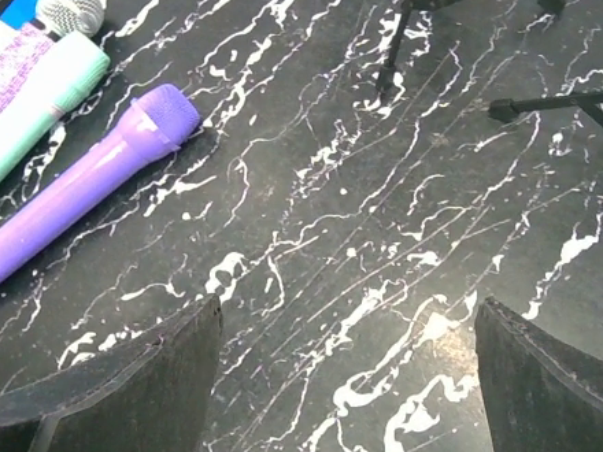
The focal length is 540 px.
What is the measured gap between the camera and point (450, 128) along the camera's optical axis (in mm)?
404

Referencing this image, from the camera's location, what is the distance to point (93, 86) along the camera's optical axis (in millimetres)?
490

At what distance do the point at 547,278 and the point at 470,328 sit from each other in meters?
0.062

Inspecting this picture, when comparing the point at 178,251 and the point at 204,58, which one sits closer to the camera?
the point at 178,251

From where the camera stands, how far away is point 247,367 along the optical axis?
0.381 m

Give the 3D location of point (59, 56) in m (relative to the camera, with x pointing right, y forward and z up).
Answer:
(-0.200, 0.469, 0.141)

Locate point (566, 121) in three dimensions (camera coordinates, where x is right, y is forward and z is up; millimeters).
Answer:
(196, 383, 78)

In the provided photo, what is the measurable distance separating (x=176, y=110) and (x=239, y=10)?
0.433 feet

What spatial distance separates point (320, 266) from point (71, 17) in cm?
31.2

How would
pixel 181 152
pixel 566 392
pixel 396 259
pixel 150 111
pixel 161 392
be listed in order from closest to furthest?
pixel 566 392 → pixel 161 392 → pixel 396 259 → pixel 150 111 → pixel 181 152

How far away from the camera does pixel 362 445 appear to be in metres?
0.344

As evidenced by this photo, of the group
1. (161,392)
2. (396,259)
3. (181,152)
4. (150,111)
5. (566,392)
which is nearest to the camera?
(566,392)

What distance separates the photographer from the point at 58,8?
0.482 m

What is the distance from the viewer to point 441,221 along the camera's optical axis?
0.381 m

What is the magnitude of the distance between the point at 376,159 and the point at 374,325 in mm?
127

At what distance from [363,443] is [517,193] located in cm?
20.3

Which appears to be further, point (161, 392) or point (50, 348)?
point (50, 348)

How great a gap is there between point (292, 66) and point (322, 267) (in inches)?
7.05

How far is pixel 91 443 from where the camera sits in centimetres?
7.8

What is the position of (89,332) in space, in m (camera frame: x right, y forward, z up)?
(-0.160, 0.422, -0.081)

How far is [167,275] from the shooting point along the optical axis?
1.382ft

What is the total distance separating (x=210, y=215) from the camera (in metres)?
0.430

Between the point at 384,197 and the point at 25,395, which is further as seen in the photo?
the point at 384,197
